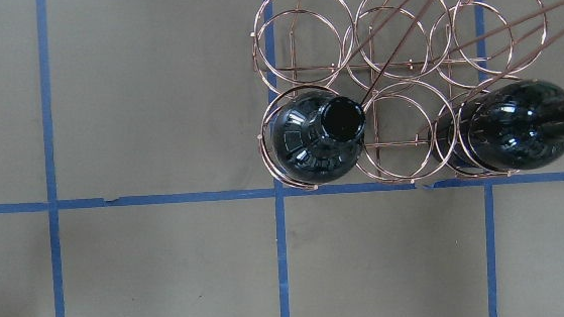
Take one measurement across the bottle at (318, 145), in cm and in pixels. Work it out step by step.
Actual size ~ 6.9 cm
Edge pixels: (318, 91), (318, 182)
Size in pixels = 182 - 91 = 91 px
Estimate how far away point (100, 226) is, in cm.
50.8
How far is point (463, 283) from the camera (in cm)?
53.7
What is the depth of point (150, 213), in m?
0.512
